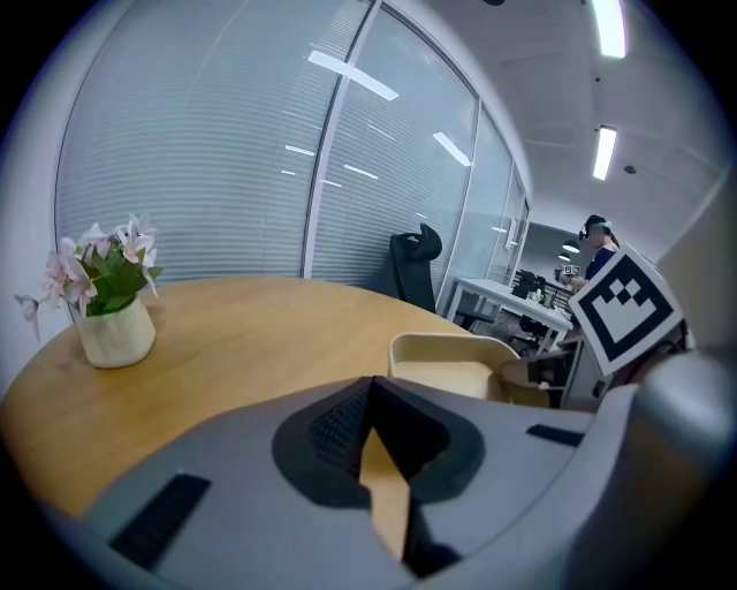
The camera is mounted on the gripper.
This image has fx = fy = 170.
* **pixel (339,168) range from camera:** 60.4 centimeters
* **camera-nearest of pixel (420,294) and pixel (434,345):** pixel (434,345)
* **distance pixel (420,294) to pixel (276,392):** 79.3 centimeters
* **pixel (276,392) distance from lens:** 18.1 centimeters
